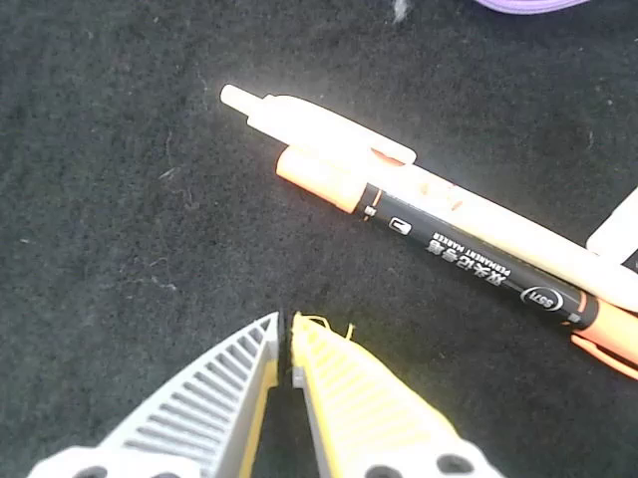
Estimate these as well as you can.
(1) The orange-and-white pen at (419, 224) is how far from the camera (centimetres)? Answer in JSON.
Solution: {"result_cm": 13.9}
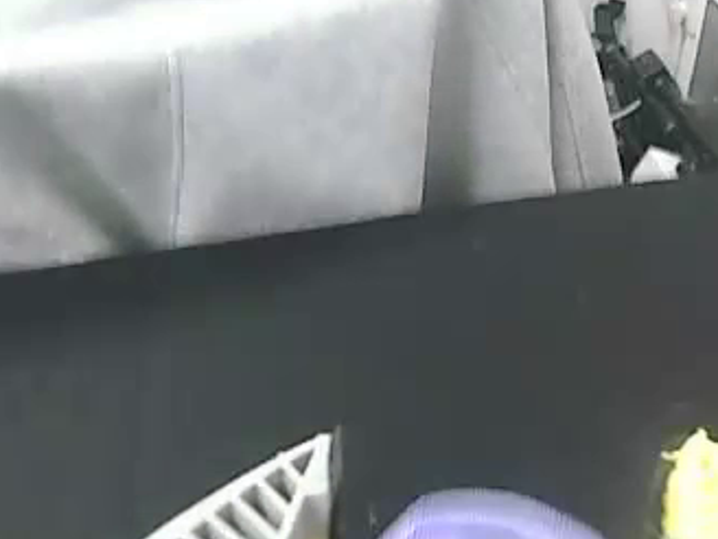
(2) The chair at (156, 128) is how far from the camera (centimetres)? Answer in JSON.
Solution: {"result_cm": 53.2}
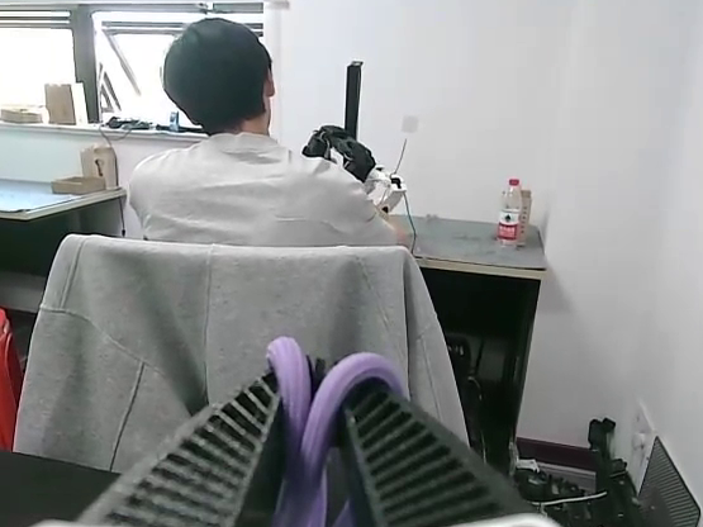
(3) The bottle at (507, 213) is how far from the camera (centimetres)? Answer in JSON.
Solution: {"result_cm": 192.5}
